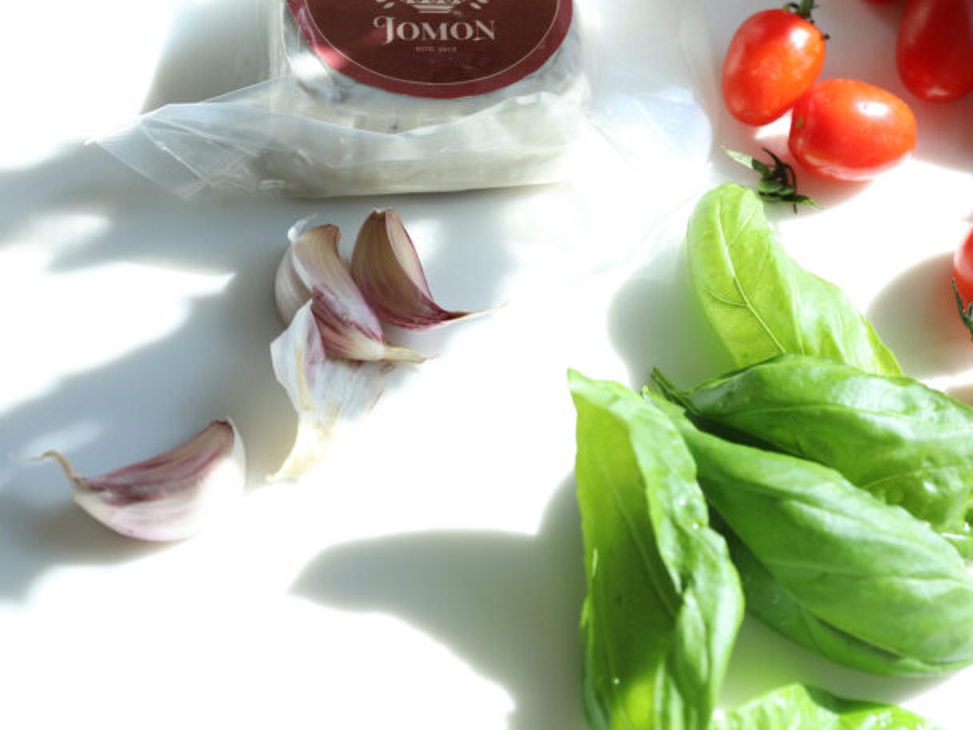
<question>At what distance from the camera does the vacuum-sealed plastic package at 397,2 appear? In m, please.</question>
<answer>0.557 m</answer>
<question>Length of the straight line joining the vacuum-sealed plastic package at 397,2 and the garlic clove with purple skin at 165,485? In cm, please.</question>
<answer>12.7 cm</answer>
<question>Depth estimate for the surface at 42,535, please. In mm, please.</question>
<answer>490 mm</answer>
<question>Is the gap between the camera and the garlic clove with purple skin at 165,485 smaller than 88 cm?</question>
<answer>yes</answer>
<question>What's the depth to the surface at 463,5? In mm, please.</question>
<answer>559 mm</answer>
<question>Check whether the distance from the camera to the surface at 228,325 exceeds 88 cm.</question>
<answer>no</answer>
